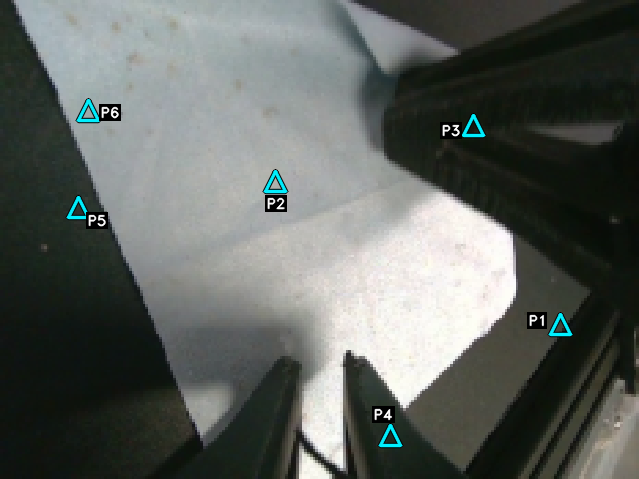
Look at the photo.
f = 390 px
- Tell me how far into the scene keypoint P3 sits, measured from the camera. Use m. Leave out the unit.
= 0.085
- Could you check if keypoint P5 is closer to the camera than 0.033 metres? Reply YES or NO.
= NO.
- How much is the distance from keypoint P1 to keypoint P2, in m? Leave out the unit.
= 0.197
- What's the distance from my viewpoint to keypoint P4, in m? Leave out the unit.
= 0.058
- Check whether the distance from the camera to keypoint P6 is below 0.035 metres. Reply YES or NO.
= NO.
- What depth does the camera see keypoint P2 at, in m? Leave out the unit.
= 0.092
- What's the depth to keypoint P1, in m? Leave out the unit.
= 0.214
